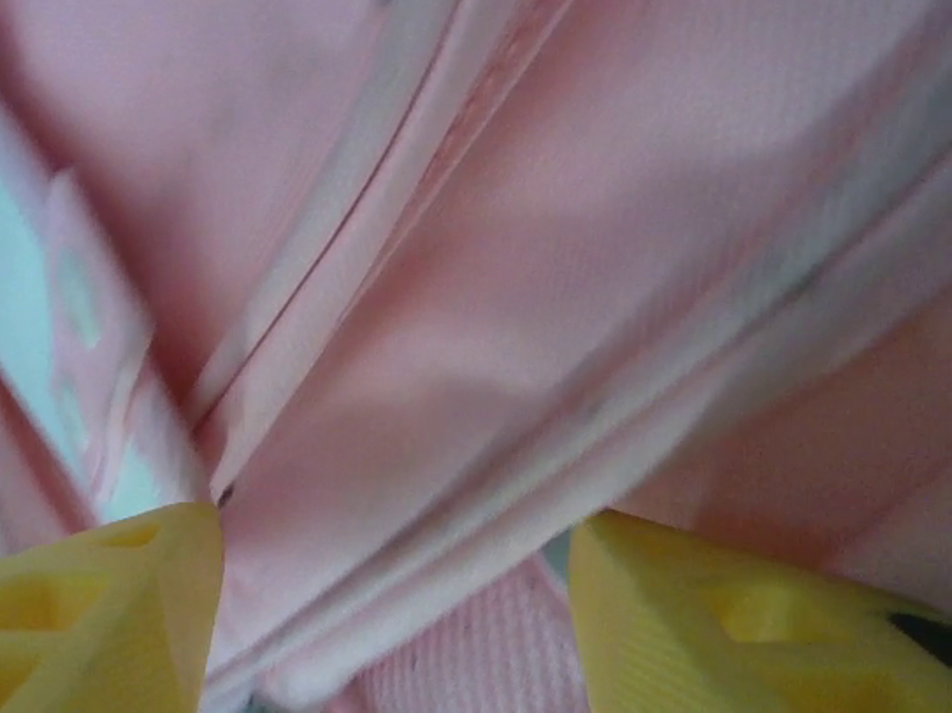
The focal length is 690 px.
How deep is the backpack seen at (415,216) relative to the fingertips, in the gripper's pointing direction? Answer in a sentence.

The backpack lies ahead of the gripper tips, along the gripper axis, by 23 mm.

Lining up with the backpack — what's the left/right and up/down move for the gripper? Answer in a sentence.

Before approaching the backpack, the arm must first move 2 mm to the right and 38 mm up.

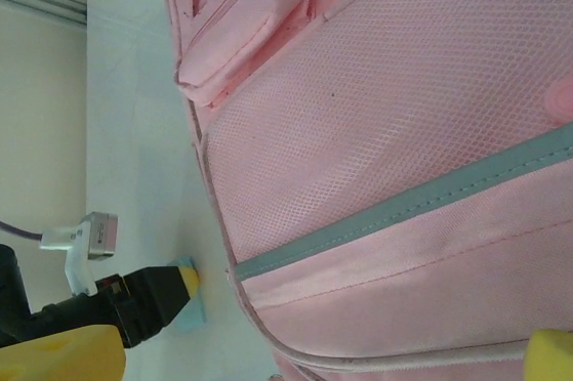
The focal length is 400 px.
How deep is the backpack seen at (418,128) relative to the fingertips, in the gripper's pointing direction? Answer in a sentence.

The backpack lies ahead of the gripper tips, along the gripper axis, by 84 mm.

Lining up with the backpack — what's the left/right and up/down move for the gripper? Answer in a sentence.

Before approaching the backpack, the arm must first move 37 mm to the right and 28 mm up.

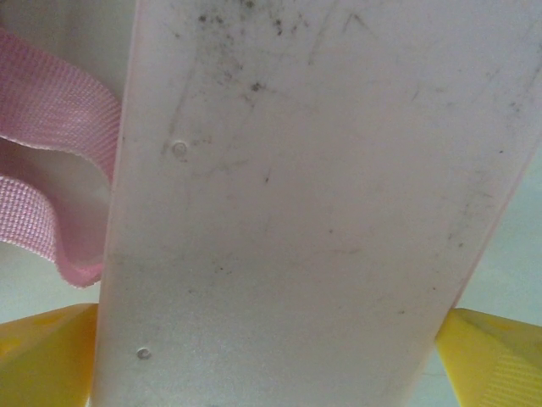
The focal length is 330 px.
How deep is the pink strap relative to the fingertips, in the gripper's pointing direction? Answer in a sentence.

The pink strap lies ahead of the gripper tips, along the gripper axis, by 24 mm.

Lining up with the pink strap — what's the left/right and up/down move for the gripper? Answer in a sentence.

Before approaching the pink strap, the arm must first move 61 mm to the left and 55 mm up.

